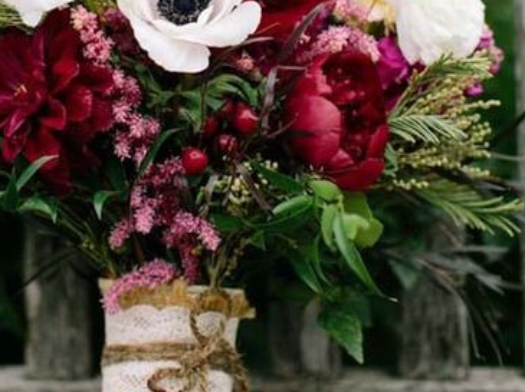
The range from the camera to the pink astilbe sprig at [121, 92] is 98.3 cm.
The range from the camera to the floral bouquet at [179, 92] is 97.9 cm.
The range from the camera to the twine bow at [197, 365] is 101.4 cm.
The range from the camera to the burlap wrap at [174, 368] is 101.5 cm.
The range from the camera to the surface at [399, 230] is 116.7 cm.
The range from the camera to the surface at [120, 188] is 99.9 cm.
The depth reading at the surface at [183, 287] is 101.8 cm.
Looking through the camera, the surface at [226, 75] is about 97.7 cm away.
